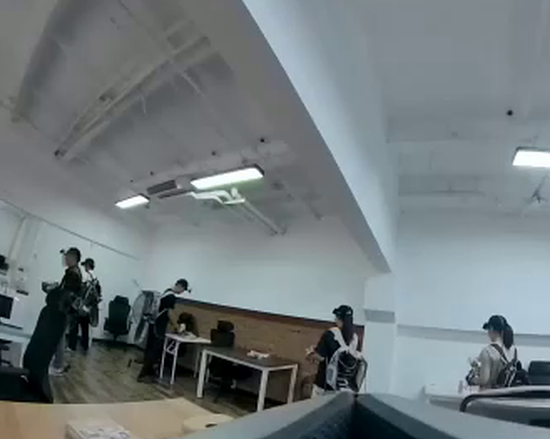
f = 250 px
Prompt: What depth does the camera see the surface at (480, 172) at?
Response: 2.42m

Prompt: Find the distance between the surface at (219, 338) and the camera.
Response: 3.74m

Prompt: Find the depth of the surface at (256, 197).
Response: 4.38m

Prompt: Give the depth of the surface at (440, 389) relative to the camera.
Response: 1.95m

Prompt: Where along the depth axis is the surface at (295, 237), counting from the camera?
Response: 4.24m

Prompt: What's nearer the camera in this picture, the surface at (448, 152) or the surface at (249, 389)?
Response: the surface at (448, 152)

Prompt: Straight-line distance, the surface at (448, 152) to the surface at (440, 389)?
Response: 2.75m

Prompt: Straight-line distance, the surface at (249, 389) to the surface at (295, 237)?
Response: 2.64m

